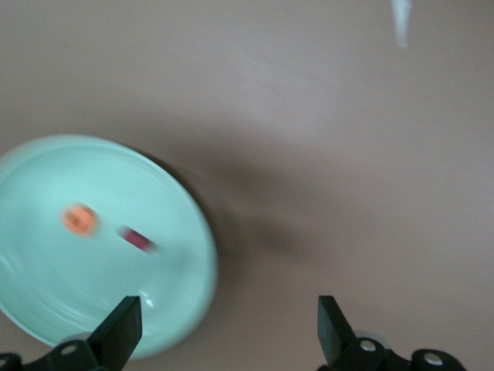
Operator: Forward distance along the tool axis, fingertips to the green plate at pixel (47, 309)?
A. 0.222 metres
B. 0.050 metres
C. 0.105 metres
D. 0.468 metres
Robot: C
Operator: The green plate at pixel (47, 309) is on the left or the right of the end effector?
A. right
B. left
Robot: B
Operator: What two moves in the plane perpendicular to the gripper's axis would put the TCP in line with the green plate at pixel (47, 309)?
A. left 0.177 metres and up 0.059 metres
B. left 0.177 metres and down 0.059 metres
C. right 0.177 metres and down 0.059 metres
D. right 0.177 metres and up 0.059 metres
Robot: B
